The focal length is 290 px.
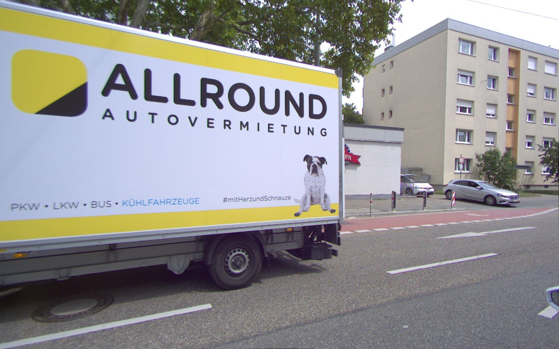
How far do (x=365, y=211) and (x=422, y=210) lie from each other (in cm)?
1001

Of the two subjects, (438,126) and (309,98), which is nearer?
(309,98)

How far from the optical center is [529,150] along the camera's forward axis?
106 ft

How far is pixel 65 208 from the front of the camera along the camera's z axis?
11.4 feet

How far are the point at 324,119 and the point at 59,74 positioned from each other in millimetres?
3243

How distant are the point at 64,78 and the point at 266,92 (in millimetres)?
2220

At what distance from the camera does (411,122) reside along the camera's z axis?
3047cm

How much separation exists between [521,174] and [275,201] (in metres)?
38.4

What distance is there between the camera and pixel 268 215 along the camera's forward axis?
3916 millimetres

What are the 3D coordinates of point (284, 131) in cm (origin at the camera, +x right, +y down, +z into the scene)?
(3, -60, 402)

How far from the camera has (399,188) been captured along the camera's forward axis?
2315 centimetres

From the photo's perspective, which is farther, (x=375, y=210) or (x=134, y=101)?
(x=375, y=210)

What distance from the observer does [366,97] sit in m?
4.67

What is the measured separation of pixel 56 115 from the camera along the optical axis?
3.07m

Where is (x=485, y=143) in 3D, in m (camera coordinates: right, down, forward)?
(20.90, -3.25, 29.39)

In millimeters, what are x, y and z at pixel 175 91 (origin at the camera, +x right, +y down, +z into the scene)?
(-1234, -958, 3350)

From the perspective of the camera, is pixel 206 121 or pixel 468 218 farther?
pixel 468 218

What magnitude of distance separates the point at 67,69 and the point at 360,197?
160 inches

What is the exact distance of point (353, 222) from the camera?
496 cm

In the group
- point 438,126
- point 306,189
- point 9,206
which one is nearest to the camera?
point 9,206

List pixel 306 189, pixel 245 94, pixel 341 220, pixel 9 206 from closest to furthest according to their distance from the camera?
pixel 9 206, pixel 245 94, pixel 306 189, pixel 341 220

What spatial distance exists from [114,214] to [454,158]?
31.5 meters

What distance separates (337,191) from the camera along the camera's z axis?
446 centimetres
